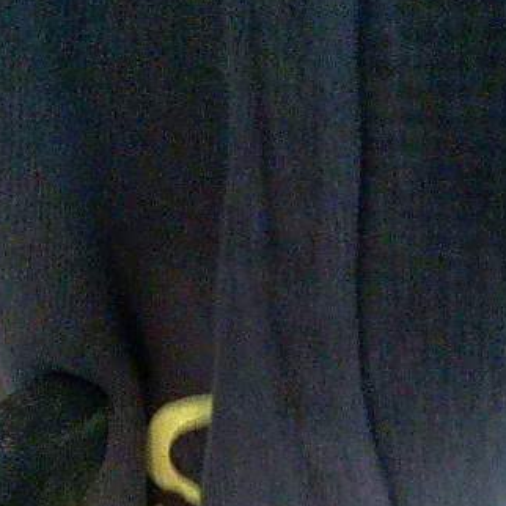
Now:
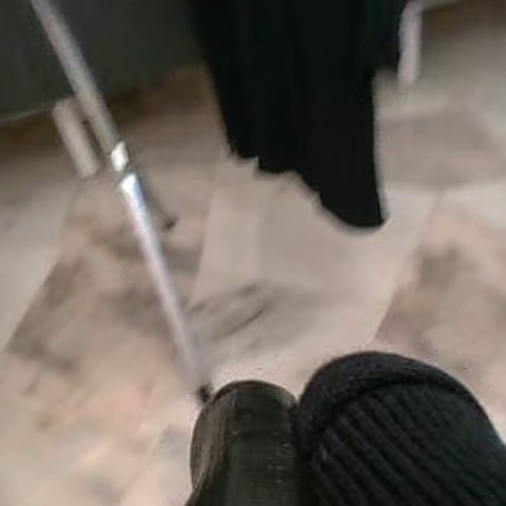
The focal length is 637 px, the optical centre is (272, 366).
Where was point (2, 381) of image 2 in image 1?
out of view
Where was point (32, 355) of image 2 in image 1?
out of view
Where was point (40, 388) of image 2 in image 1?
out of view
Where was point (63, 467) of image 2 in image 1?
out of view
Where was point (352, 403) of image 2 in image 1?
on the gripper
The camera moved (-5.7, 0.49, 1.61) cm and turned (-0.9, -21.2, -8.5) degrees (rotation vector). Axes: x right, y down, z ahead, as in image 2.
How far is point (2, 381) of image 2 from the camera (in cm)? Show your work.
Match in image 1: out of view, so can't triangulate
Estimated depth ≈ 107.4 cm
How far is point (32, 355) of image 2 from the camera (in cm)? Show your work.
Match in image 1: out of view, so can't triangulate
Estimated depth ≈ 109.9 cm
